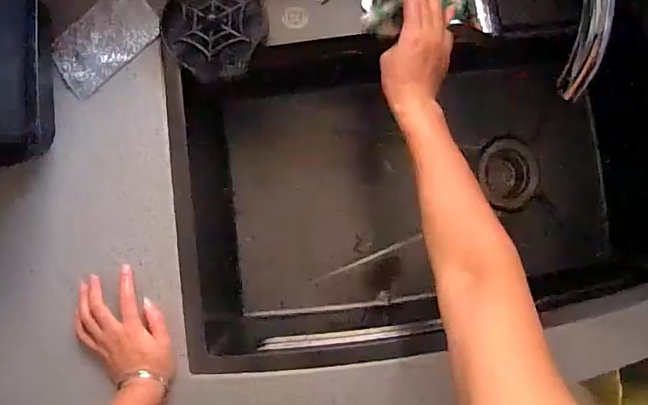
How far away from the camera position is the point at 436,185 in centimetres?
47.0

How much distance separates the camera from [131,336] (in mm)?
534

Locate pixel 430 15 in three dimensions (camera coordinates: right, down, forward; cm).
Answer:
(12.5, -20.1, 54.0)

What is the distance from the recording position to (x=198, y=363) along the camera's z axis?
0.56 meters

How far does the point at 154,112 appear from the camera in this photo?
1.860ft

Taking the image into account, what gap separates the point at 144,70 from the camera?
572 millimetres

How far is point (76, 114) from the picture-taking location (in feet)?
1.86

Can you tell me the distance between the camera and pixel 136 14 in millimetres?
566

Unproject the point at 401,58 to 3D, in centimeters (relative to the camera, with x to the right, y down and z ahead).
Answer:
(8.5, -14.8, 52.5)

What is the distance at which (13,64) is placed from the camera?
454mm

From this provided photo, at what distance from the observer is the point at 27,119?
0.46 metres
